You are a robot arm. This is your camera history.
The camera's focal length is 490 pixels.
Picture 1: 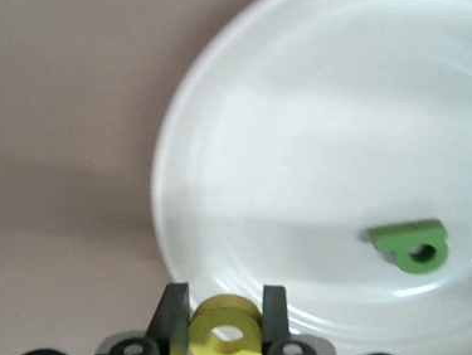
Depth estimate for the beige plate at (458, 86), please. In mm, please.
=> 186mm
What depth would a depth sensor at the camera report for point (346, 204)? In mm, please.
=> 214mm
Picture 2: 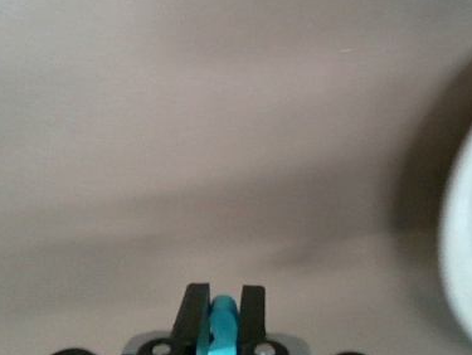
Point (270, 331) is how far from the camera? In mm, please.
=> 256mm
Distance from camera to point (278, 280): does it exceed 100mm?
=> yep
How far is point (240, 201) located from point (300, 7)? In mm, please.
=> 90mm
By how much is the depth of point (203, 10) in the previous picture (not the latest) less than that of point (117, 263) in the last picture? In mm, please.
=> 52mm
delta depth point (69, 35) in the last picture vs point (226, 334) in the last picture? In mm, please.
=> 45mm
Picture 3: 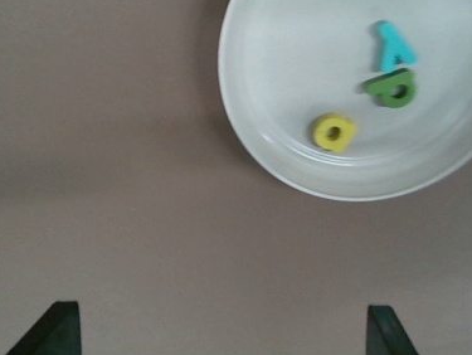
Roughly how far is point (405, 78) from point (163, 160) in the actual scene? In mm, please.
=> 170mm
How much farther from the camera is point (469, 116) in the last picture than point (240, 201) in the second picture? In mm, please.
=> 94mm
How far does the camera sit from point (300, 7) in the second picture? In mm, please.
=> 192mm
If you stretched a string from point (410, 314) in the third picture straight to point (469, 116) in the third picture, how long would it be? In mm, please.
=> 194mm
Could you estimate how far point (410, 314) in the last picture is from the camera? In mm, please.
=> 428mm
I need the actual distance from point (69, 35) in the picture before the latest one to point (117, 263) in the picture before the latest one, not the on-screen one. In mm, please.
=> 107mm
